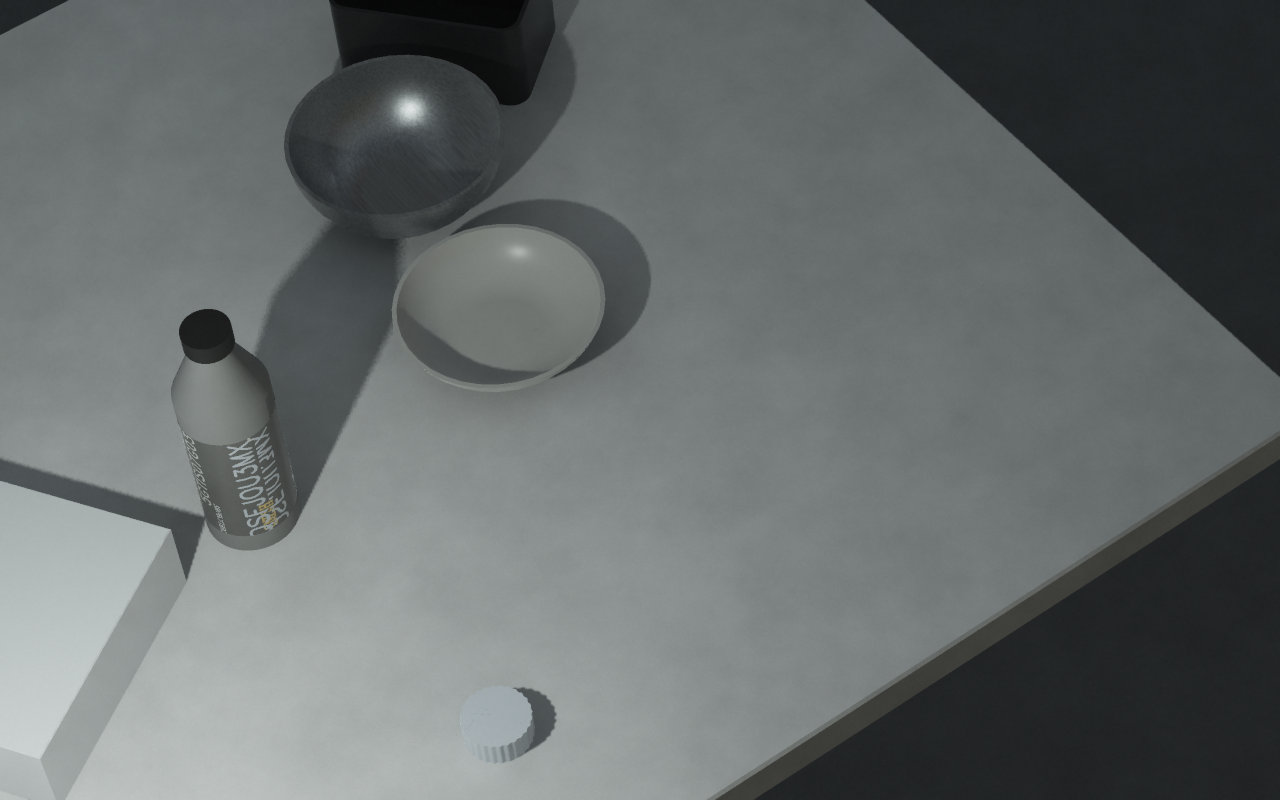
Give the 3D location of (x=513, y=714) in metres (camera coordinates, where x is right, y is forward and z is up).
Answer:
(-0.072, 1.854, -0.180)

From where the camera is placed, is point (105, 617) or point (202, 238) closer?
point (105, 617)

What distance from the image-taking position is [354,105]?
2142 millimetres

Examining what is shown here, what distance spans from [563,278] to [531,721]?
0.333 meters

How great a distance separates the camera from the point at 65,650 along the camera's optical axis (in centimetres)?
185.6

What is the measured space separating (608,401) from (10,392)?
1.246ft

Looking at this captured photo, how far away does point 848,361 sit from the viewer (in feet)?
6.632

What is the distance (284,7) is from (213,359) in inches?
18.82

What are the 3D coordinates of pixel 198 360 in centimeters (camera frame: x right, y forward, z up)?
(-25.1, 183.9, 2.2)

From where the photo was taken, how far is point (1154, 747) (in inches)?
101.68

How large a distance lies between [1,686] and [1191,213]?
142.3 cm

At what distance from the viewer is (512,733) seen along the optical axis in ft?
6.058

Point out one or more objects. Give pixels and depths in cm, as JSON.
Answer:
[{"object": "bottle", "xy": [233, 436], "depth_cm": 187.3}, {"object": "cap", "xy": [497, 724], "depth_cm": 185.1}]

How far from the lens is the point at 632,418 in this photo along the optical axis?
2.004 metres

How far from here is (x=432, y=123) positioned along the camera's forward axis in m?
2.148

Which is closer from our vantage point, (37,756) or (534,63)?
(37,756)

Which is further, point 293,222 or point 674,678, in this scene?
point 293,222

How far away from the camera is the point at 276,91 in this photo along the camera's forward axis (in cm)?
219.7
